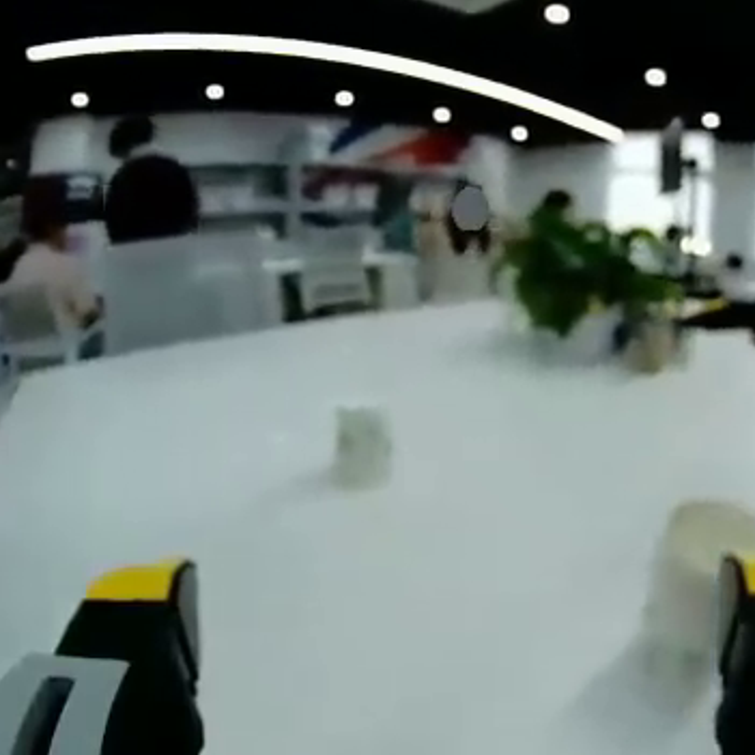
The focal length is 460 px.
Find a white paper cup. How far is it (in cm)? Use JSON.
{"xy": [364, 426], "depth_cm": 43.2}
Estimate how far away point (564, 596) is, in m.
0.303
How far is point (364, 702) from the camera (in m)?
0.213
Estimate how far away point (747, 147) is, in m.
4.237
